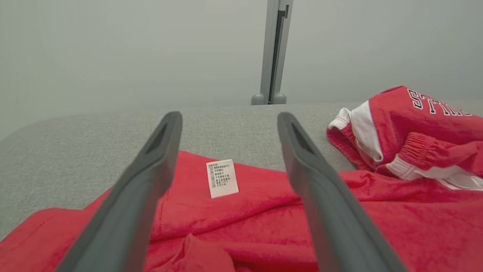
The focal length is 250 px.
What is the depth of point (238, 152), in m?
0.326
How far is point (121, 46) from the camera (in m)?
0.664
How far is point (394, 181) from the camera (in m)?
0.228
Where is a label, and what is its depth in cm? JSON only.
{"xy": [222, 178], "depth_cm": 23.1}
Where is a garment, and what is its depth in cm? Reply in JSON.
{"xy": [396, 227], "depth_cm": 19.0}
